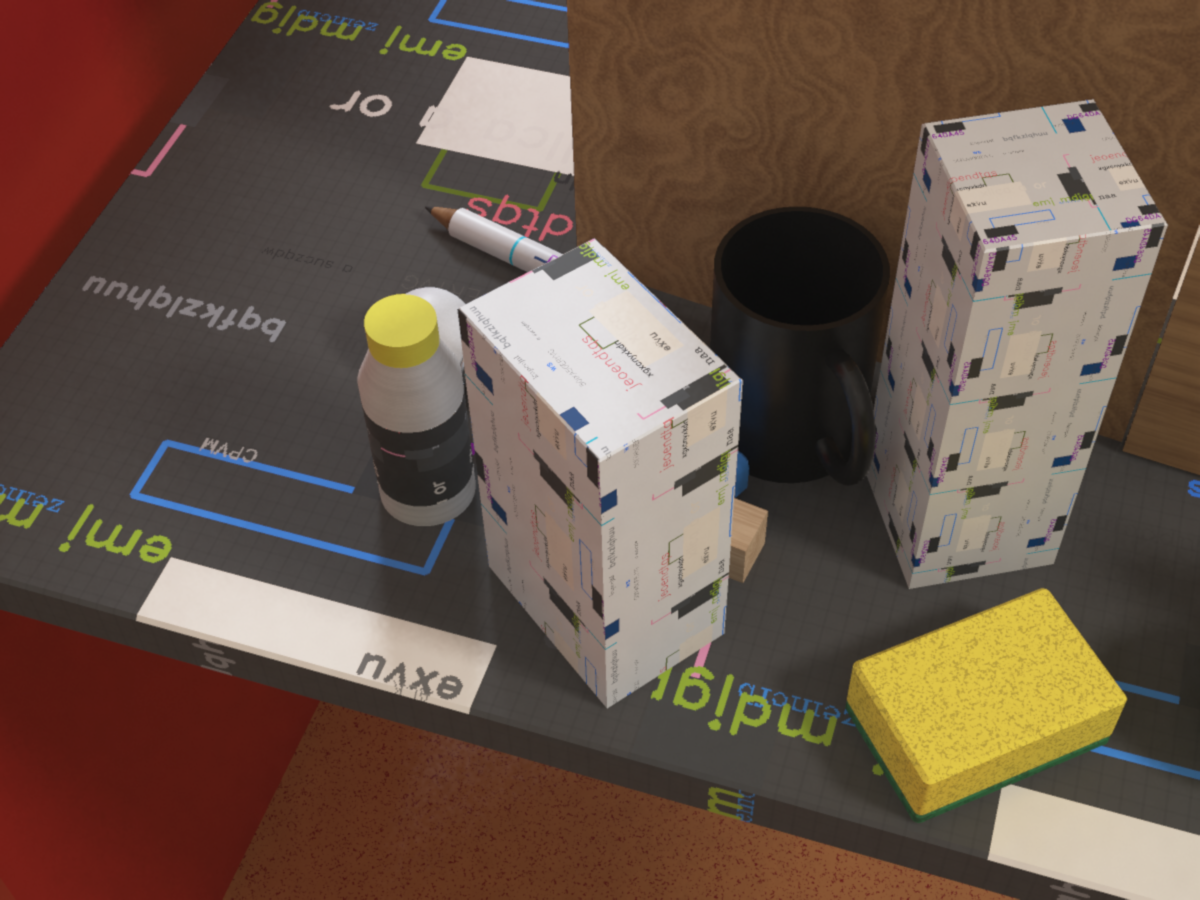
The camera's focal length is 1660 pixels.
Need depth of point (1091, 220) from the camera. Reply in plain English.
58.0cm from the camera.
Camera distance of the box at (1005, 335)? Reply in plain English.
Approximately 60.9cm.
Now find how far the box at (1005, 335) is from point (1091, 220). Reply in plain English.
Somewhere around 5.3cm.
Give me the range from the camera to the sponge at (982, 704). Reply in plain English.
I'd say 65.5cm.
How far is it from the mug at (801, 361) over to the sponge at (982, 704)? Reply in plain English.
The distance is about 16.1cm.
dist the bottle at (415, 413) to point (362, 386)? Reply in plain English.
About 2.7cm.
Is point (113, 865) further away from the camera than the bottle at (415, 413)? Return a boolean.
True
